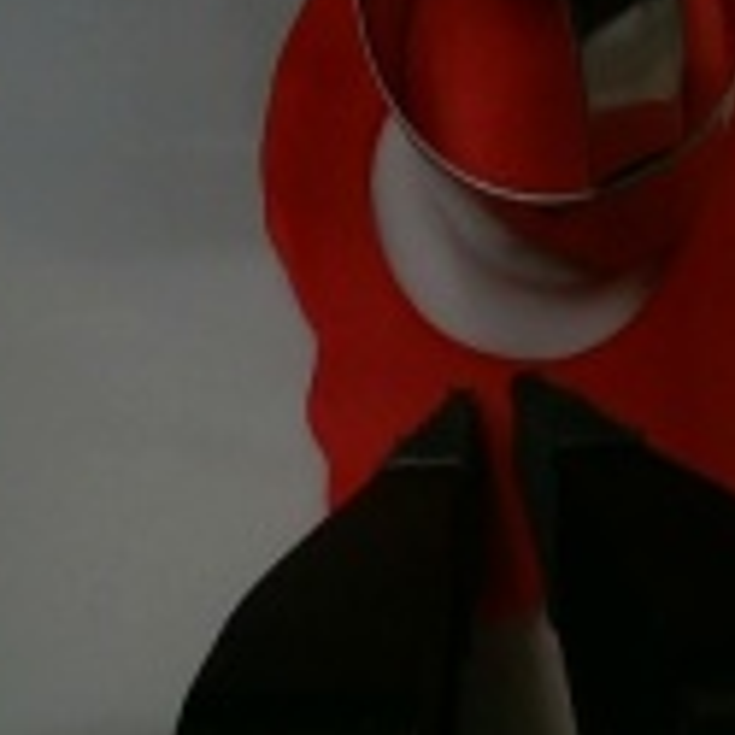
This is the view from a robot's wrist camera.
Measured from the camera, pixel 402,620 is 8.5 cm away.
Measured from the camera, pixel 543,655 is 13.6 cm away.
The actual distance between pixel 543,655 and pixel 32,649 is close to 7.6 cm.
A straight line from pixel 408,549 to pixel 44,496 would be 7.8 cm long.
